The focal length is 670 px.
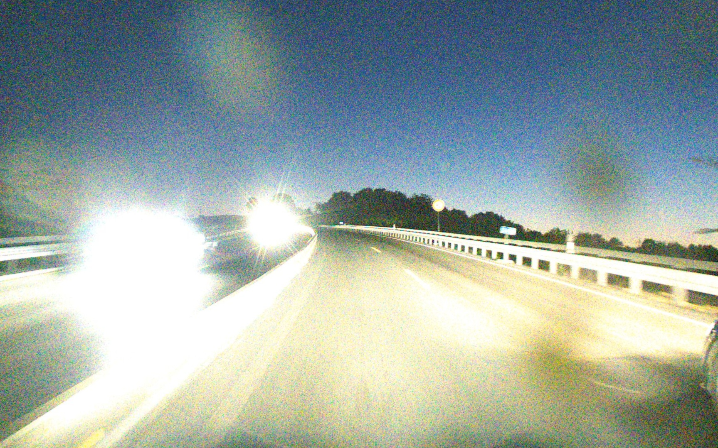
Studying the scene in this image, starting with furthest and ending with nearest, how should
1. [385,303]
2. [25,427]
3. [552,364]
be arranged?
[385,303] → [552,364] → [25,427]

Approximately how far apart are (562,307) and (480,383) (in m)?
6.27

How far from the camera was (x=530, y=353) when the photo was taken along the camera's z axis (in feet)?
25.9

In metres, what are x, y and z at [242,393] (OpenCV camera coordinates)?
(-1.04, 1.45, 6.06)

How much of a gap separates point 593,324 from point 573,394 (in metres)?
4.56

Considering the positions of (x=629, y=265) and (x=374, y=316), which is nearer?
(x=374, y=316)

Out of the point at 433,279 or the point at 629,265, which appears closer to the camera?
the point at 629,265

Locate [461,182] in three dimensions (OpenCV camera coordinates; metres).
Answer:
(6.89, -2.69, 44.82)

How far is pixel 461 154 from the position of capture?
147 ft

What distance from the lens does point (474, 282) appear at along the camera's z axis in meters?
16.8

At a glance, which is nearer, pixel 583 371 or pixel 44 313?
pixel 583 371

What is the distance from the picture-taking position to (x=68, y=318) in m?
10.5

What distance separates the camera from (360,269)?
819 inches

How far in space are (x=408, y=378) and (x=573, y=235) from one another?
44.8ft

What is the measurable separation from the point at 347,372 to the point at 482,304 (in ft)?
19.8

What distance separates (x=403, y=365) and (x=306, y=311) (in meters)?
4.42

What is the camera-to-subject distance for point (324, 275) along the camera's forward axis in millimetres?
18426

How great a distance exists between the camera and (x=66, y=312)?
433 inches

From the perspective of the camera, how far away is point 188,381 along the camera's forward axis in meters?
6.21

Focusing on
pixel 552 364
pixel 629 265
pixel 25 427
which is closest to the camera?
pixel 25 427

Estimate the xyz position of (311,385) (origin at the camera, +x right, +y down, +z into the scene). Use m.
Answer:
(-0.43, 1.42, 6.20)

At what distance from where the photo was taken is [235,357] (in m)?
7.51

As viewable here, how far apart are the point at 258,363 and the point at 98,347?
230 cm
